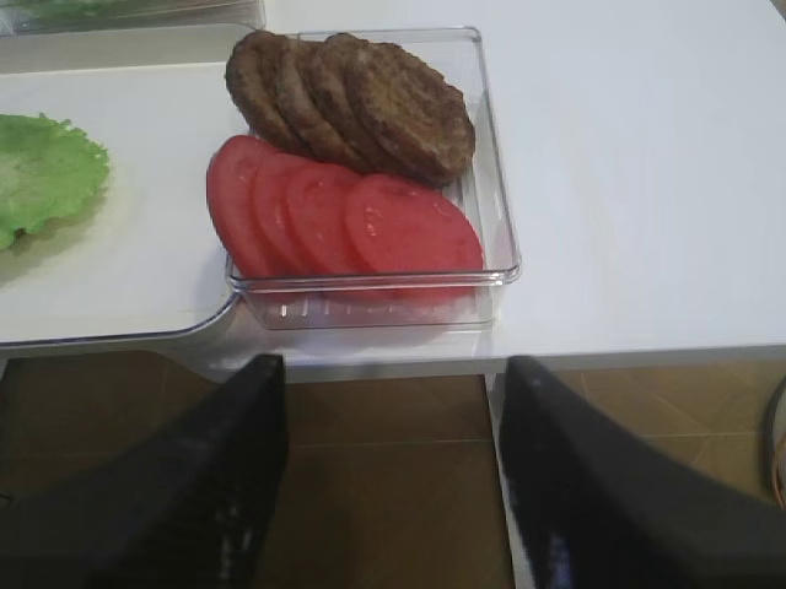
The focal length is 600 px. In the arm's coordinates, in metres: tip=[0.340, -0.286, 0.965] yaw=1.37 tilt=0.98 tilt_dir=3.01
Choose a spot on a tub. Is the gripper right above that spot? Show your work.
Tub: at (491, 234)
Spot straight below the gripper: (429, 544)
Offset right in the picture: about 0.039 m
Offset up in the picture: about 0.159 m
Picture right, in the arm's axes = (cos(yaw), sin(yaw)) = (cos(1.37), sin(1.37)) = (0.199, 0.980)
Picture up, in the arm's axes = (-sin(yaw), cos(yaw)) = (-0.980, 0.199)
Move = offset right * picture right + offset up * picture up = 0.039 * (0.199, 0.980) + 0.159 * (-0.980, 0.199) = (-0.148, 0.070) m
Target = tip + move = (0.340, -0.286) + (-0.148, 0.070) = (0.192, -0.216) m
Length of the move = sqrt((-0.148)^2 + 0.070^2) = 0.164 m
Lined up (within 0.02 m)? 0.164 >= 0.02, so no
